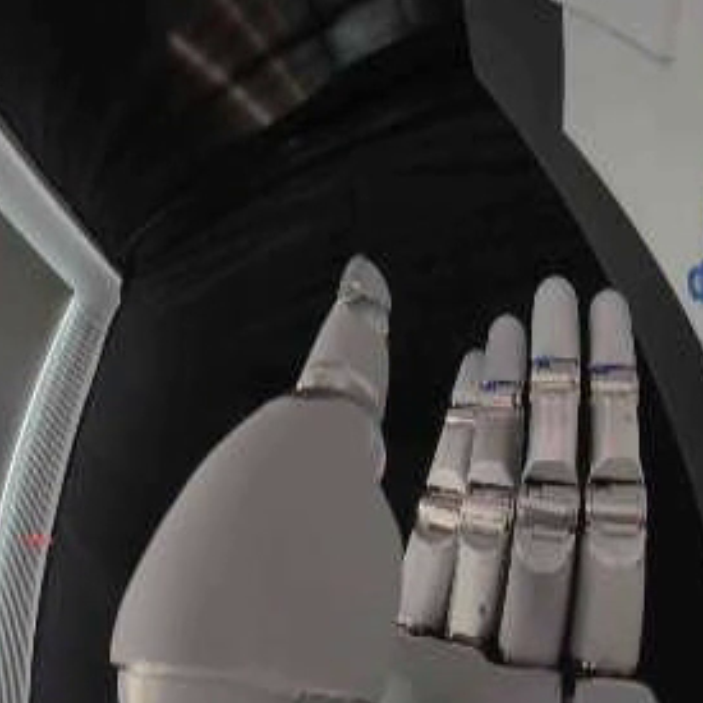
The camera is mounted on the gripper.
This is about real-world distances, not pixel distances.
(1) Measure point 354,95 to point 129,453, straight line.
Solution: 125.5 cm
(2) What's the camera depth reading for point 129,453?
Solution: 102.2 cm
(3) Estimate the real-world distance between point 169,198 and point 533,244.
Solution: 138.9 cm
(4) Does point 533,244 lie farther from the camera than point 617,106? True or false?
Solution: true
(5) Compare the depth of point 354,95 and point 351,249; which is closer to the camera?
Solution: point 351,249
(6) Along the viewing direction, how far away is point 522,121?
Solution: 35.8 cm
